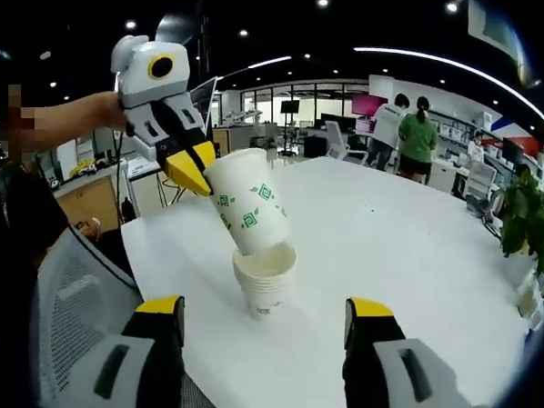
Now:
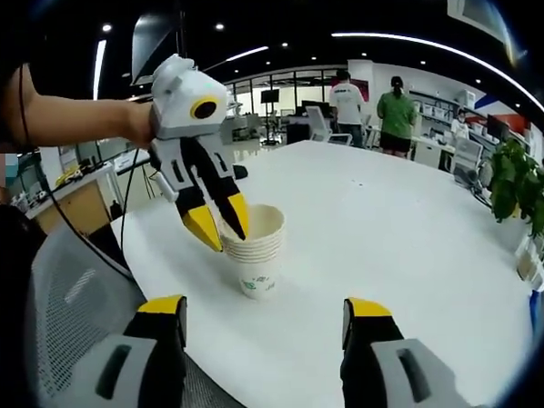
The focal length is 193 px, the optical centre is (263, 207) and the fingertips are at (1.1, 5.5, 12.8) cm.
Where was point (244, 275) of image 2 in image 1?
[252, 301]
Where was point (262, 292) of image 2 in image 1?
[268, 317]
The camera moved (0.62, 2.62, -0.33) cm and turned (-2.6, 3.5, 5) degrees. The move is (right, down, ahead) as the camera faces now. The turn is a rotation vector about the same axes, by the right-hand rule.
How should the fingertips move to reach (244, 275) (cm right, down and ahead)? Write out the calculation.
Same point in image 1: (252, 301)
Lens distortion: too large to triangulate
Depth by eye ≈ 21.5 cm
Right of the camera ≈ -2.3 cm
Down from the camera ≈ 8.1 cm
Offset = (right, down, depth) − fingertips = (-2.3, 8.1, 21.5) − (1.1, 5.5, 12.8) = (-3.4, 2.6, 8.7) cm
If I closed now, would that point be between the fingertips? no
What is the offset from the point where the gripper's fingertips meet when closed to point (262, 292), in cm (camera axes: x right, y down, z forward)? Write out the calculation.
Same point in image 1: (268, 317)
Lens distortion: too large to triangulate
Depth by eye ≈ 23.1 cm
Right of the camera ≈ -0.1 cm
Down from the camera ≈ 11.0 cm
Offset = (right, down, depth) − fingertips = (-0.1, 11.0, 23.1) − (1.1, 5.5, 12.8) = (-1.2, 5.5, 10.3) cm
If I closed now, would that point be between the fingertips? no
